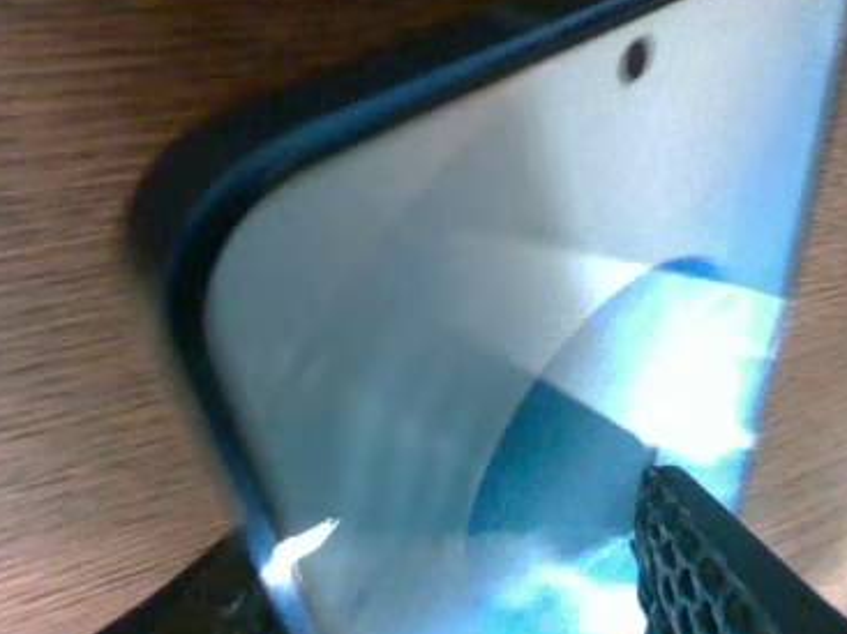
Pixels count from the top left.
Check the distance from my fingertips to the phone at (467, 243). 41 millimetres
